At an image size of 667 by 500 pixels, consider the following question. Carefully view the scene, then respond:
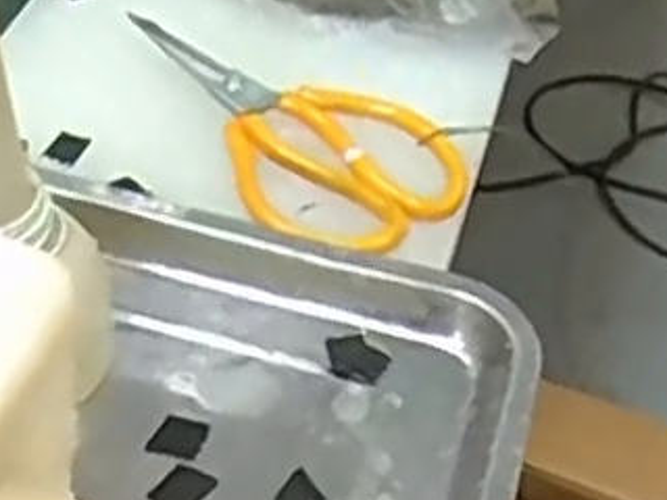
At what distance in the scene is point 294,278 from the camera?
22.54 inches

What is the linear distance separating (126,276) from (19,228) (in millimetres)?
88

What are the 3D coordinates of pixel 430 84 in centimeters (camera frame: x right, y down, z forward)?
(4.9, -8.4, 69.5)

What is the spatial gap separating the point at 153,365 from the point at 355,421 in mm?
82

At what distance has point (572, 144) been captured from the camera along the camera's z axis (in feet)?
6.17

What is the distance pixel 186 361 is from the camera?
0.55m

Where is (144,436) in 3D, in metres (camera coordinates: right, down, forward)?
(-0.070, 0.070, 0.518)

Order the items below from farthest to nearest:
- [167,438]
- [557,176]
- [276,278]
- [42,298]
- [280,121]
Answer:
[557,176] → [280,121] → [276,278] → [167,438] → [42,298]

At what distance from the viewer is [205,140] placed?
2.116ft

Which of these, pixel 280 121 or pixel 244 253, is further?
pixel 280 121

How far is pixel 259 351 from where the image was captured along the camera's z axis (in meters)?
0.56

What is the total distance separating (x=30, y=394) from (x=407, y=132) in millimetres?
345

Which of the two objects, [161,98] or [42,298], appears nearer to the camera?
[42,298]

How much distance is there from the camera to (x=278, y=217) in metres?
0.60

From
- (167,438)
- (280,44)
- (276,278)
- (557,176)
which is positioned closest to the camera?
(167,438)

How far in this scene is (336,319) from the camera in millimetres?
566

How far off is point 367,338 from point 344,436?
0.05 metres

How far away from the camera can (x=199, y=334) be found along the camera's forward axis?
1.828 feet

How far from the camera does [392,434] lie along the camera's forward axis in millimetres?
535

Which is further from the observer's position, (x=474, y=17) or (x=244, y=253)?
(x=474, y=17)

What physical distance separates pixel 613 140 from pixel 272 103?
1.38m

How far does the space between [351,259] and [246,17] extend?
0.20 metres

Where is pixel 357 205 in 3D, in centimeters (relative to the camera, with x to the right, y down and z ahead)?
(1.1, -2.0, 61.5)
